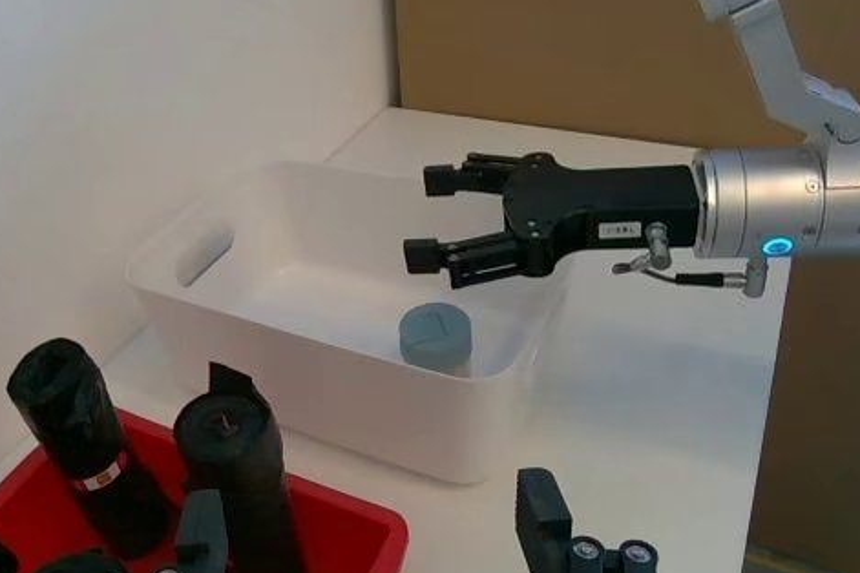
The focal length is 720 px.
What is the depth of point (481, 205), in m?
0.557
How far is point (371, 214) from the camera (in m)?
0.616
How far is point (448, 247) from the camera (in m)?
0.376
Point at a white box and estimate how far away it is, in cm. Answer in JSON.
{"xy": [278, 281], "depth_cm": 68.2}
